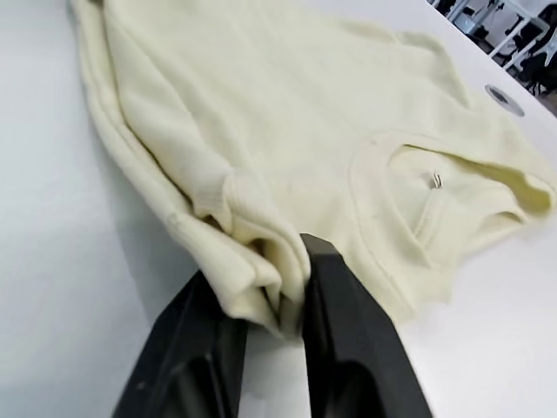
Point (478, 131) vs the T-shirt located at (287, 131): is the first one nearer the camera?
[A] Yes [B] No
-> B
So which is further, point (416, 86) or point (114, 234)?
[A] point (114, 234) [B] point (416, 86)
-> B
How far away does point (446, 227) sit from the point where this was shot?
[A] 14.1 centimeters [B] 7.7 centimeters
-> A
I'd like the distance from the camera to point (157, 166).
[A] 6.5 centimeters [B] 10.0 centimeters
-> B
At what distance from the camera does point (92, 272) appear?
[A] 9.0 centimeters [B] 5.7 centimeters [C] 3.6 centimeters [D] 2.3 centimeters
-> A
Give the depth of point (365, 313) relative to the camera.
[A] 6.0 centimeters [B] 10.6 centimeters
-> A
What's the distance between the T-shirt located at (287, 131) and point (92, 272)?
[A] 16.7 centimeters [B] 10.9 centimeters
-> B
